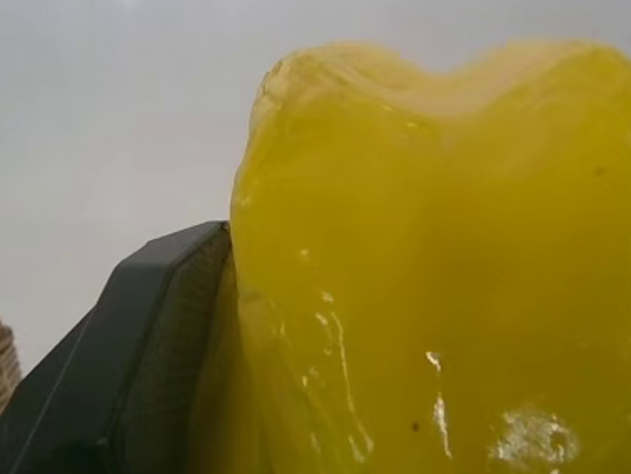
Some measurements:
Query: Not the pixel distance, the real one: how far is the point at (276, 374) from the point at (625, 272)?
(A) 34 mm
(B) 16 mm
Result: A
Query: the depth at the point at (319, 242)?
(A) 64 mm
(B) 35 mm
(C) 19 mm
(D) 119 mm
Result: A
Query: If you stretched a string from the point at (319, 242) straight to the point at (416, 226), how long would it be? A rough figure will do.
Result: 10 mm.
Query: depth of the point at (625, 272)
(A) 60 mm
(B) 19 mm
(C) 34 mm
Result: A
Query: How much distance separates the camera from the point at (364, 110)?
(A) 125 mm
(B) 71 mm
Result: B
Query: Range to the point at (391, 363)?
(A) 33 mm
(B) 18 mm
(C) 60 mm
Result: C
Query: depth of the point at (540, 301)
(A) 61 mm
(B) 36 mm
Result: A
